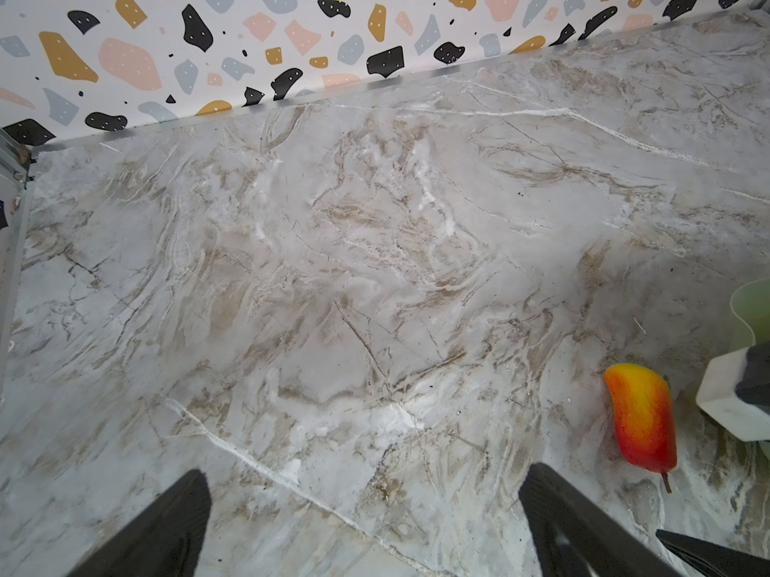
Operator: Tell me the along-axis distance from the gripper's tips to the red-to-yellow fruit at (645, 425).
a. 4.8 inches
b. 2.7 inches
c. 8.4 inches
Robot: a
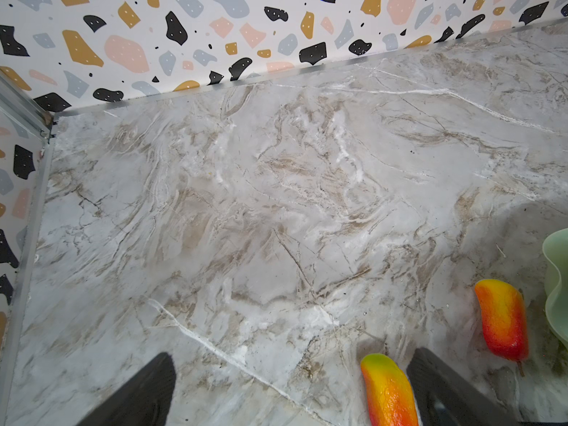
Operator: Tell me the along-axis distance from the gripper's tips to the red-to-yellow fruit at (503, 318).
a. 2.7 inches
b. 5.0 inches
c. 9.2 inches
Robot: b
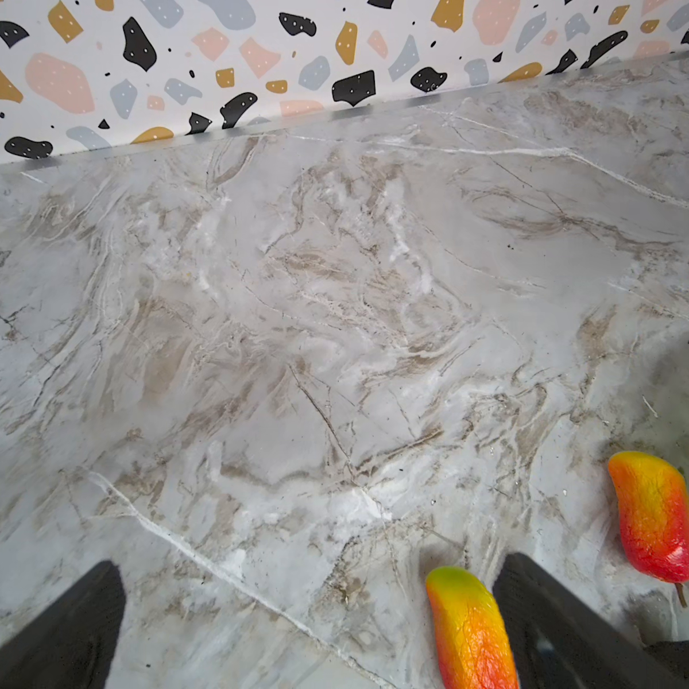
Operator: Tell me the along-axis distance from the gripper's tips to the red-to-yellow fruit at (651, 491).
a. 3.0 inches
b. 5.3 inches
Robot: b
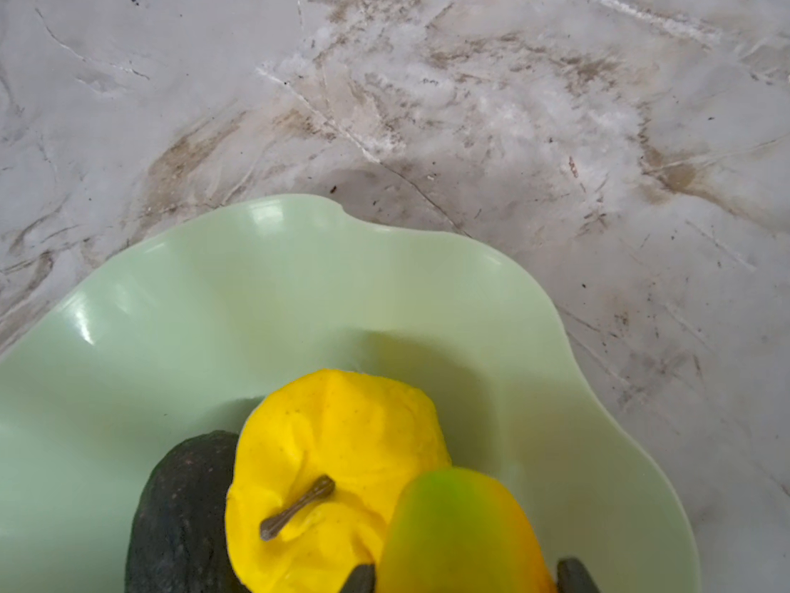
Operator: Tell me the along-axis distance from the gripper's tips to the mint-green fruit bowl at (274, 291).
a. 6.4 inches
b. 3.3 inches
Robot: b
